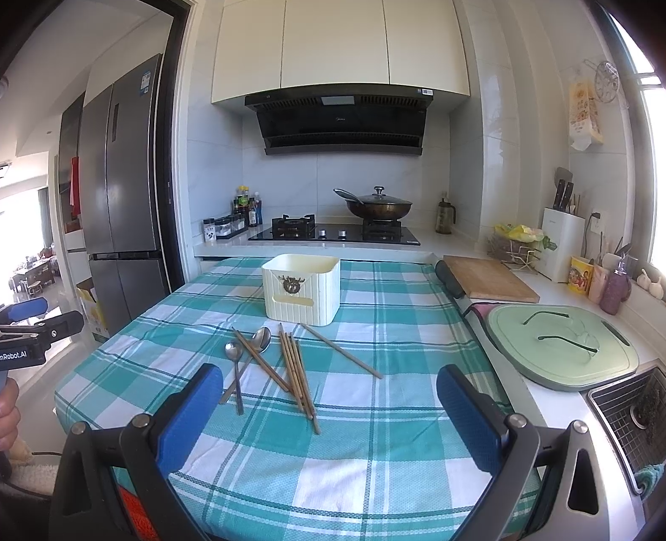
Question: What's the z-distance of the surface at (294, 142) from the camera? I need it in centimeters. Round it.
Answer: 132cm

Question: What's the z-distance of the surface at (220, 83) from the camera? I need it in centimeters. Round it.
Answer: 99cm

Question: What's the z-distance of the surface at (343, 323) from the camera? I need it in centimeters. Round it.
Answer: 58cm

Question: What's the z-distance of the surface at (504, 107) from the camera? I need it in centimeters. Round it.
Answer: 77cm

